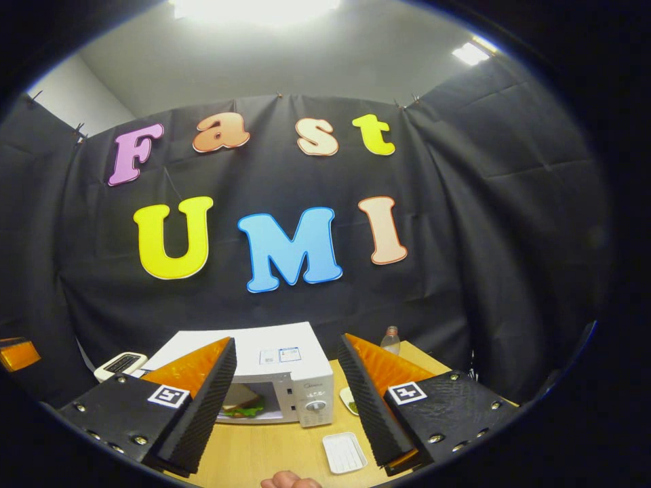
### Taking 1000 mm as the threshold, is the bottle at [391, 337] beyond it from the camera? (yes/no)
no

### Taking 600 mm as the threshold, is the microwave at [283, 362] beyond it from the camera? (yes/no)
no

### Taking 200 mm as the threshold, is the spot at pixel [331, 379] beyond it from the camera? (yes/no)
yes

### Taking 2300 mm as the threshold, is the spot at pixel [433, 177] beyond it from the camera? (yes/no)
no

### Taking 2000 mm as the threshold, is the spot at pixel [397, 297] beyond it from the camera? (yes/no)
no

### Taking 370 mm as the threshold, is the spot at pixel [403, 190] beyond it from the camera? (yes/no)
yes

